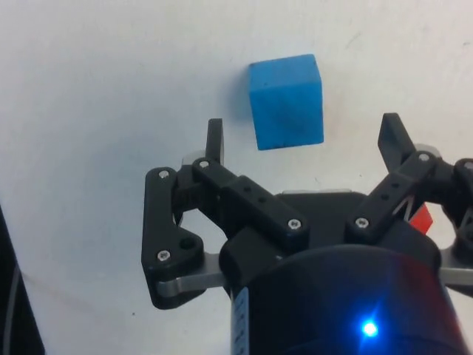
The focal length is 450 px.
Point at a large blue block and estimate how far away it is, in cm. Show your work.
Pixel: (286, 100)
Edges: (282, 58), (292, 147)
Size in the image = √((292 - 282)² + (147 - 58)²) = 90 px
Real size ≈ 6.8 cm
Depth = focal length × real size / size in the image = 450 × 6.8 / 90 = 34.0 cm
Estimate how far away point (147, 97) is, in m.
0.37
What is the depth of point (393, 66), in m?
0.35
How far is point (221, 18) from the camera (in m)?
0.33
